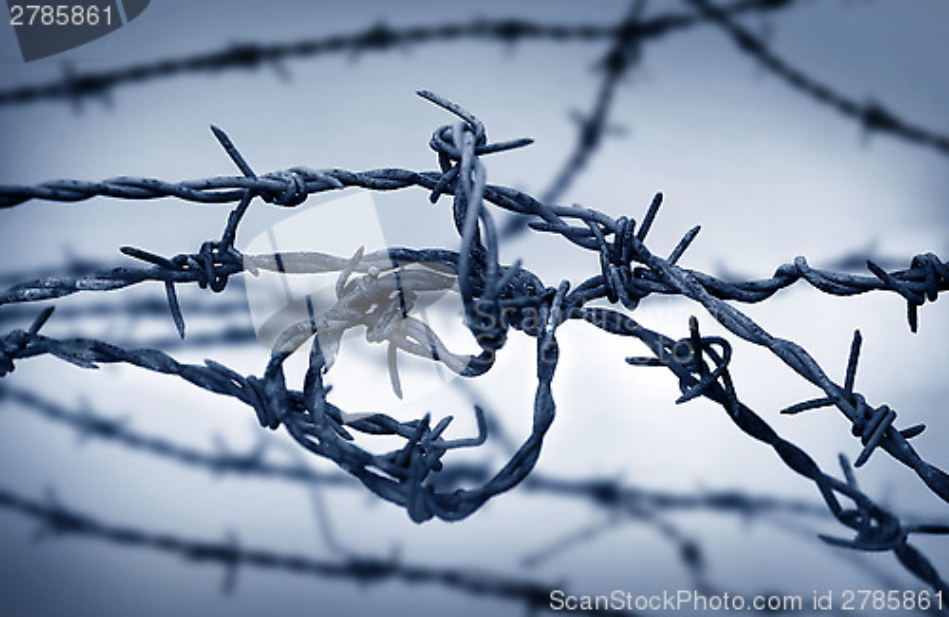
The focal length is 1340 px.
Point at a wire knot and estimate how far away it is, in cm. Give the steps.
Pixel: (870, 428)
Edge pixels: (860, 466), (881, 405)
Span in the image = sqrt((881 - 860)**2 + (466 - 405)**2) = 65 px
True span ~ 1.8 cm
Depth = focal length * true span / span in the image = 1340 * 1.8 / 65 = 37.1 cm
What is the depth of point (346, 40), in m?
0.520
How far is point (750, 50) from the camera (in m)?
0.530
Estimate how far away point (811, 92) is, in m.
0.528
